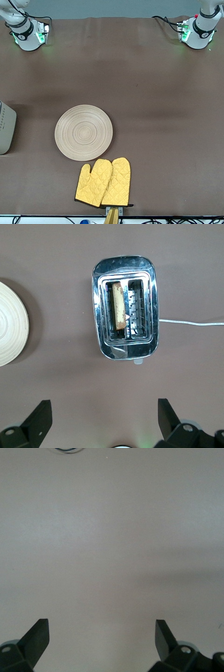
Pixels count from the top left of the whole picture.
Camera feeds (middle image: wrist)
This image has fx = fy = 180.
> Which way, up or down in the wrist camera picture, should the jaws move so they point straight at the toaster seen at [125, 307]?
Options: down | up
up
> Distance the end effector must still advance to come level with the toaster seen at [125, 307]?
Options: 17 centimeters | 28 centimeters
28 centimeters
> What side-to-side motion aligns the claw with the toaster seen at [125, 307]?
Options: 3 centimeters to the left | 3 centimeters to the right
3 centimeters to the right
